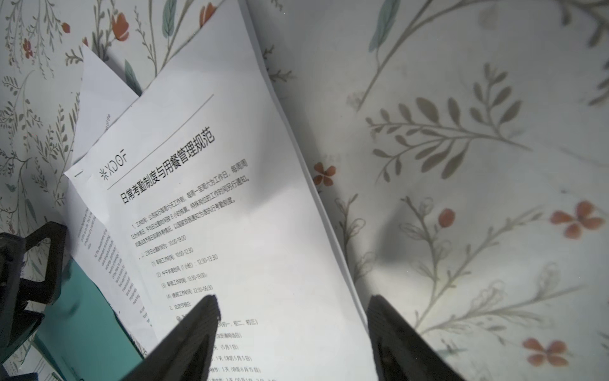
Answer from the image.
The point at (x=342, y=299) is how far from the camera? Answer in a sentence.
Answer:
Looking through the camera, the point at (x=342, y=299) is about 12.3 cm away.
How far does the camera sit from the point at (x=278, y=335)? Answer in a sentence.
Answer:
In camera coordinates, the point at (x=278, y=335) has a depth of 14.6 cm.
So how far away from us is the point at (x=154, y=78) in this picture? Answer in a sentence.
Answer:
Seen from the camera, the point at (x=154, y=78) lies at a depth of 13.1 cm.
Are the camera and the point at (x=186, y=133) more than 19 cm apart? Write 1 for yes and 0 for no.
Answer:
0
